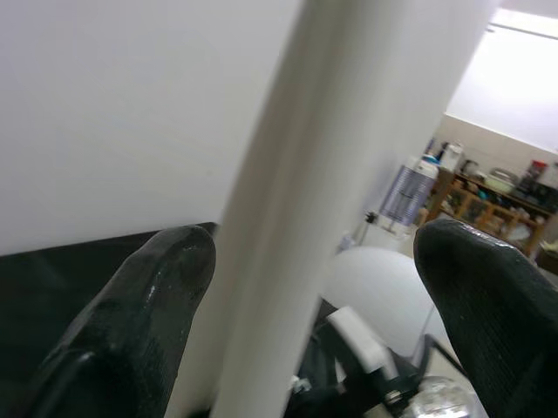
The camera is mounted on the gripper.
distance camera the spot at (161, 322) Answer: about 6.8 cm
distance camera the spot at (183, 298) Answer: about 8.0 cm
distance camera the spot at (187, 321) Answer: about 8.4 cm
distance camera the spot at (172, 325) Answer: about 7.3 cm
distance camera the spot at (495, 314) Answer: about 7.3 cm
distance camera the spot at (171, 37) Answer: about 49.8 cm
